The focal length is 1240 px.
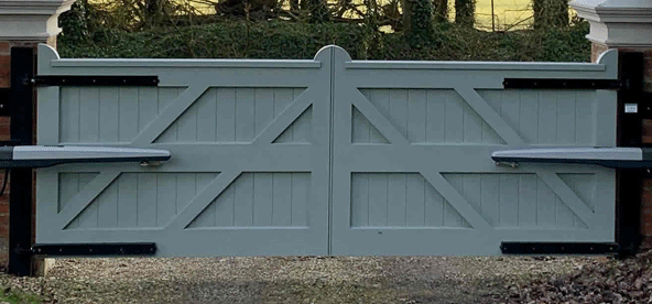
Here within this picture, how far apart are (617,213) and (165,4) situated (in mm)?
13621

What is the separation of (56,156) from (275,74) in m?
1.61

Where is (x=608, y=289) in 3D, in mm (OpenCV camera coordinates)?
(1964, 953, 8588)

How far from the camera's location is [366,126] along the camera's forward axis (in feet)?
28.5

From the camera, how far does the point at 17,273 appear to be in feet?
28.9

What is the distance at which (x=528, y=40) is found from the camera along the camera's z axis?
69.4ft

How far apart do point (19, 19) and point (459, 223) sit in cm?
341

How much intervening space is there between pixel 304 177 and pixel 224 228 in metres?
0.67

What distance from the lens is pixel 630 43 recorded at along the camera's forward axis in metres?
8.90

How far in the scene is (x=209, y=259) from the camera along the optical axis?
10122 mm

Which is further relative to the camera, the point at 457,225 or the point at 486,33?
the point at 486,33

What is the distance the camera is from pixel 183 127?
28.4ft

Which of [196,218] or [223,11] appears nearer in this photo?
[196,218]

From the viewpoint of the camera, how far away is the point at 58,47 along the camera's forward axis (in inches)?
803

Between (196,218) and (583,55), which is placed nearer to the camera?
(196,218)

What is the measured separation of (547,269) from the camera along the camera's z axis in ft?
31.4

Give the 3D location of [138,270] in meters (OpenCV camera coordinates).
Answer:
(-1.47, 0.93, 9.70)

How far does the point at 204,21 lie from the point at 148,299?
43.8 feet

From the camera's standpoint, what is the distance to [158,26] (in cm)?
2119

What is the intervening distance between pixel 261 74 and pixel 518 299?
2.39 metres

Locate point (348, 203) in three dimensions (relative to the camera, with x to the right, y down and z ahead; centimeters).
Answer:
(16, 36, 871)
